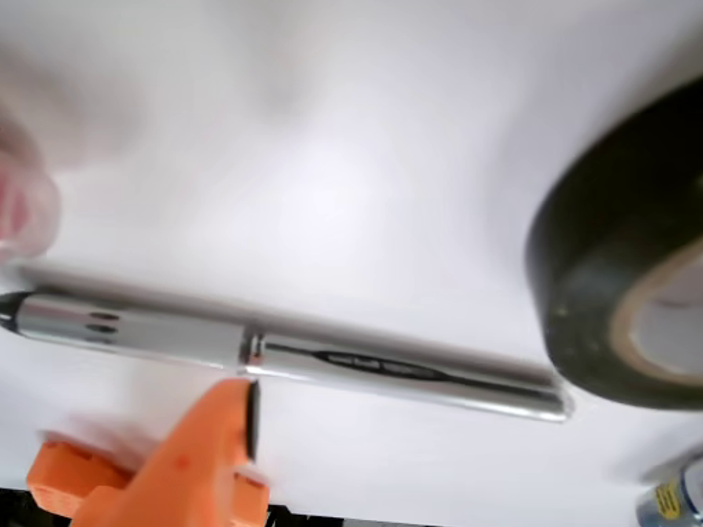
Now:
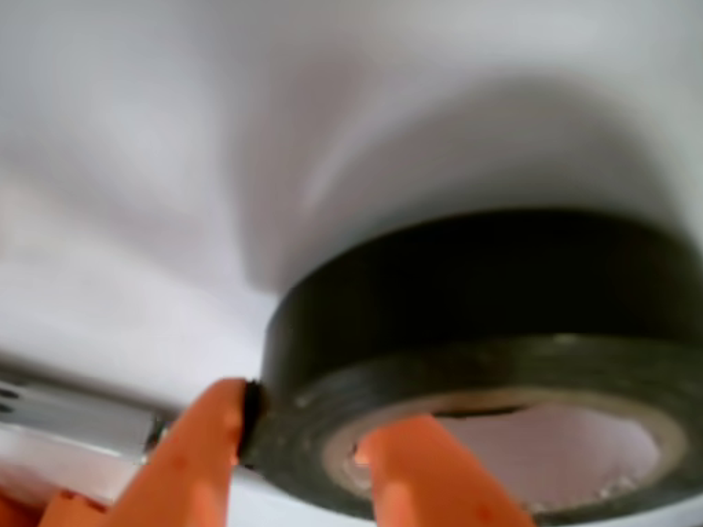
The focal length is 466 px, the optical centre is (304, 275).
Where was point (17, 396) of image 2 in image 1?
[118, 318]
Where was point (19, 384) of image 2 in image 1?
[119, 309]
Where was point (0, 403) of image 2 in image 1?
[104, 325]
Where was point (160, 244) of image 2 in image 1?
[231, 102]
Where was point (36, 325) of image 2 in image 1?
[126, 239]
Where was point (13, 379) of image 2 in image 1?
[112, 305]
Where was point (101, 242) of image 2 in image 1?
[175, 116]
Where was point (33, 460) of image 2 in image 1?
[139, 412]
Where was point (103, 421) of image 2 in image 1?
[200, 335]
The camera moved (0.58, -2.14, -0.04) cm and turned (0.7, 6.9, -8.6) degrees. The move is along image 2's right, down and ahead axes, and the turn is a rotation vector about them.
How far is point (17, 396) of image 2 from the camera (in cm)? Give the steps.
Match in image 1: (118, 318)
Lens distortion: small
Without the rotation = (118, 318) rotated by (-0.7, -6.9, 8.6) degrees = (44, 292)
Disparity in y = 292 − 396 = -104 px
Pixels from centre = 292 − 275 = 17 px
Depth = (focal length × move down − pixels from centre × move ahead) / disparity = (466 × (-2.14) − 17 × (-0.04)) / (-104) = (-997.24 − (-0.68)) / (-104) = -996.56 / (-104) = 9.6 cm
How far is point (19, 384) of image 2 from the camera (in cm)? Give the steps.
Match in image 1: (119, 309)
Lens distortion: small
Without the rotation = (119, 309) rotated by (-0.7, -6.9, 8.6) degrees = (47, 283)
Disparity in y = 283 − 384 = -101 px
Pixels from centre = 283 − 275 = 8 px
Depth = (focal length × move down − pixels from centre × move ahead) / disparity = (466 × (-2.14) − 8 × (-0.04)) / (-101) = (-997.24 − (-0.32)) / (-101) = -996.92 / (-101) = 9.9 cm
